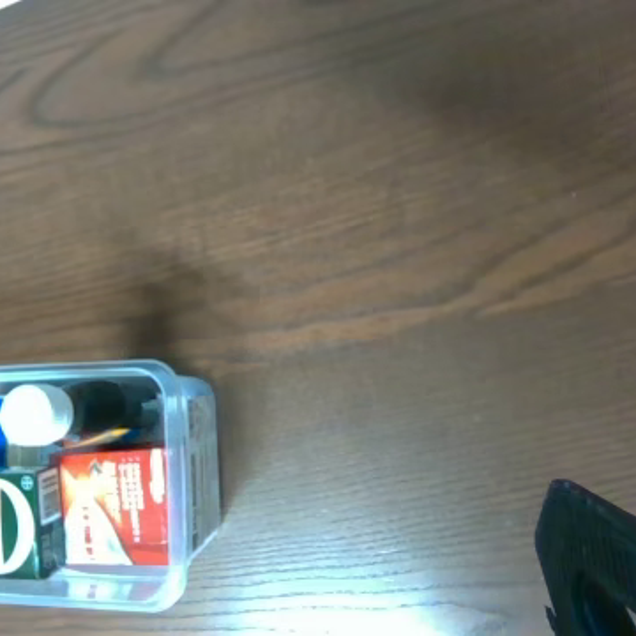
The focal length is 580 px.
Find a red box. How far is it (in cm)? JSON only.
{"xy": [112, 479], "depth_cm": 33.9}
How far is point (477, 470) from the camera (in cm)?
35.1
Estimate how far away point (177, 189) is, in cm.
42.4
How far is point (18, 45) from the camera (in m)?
0.48
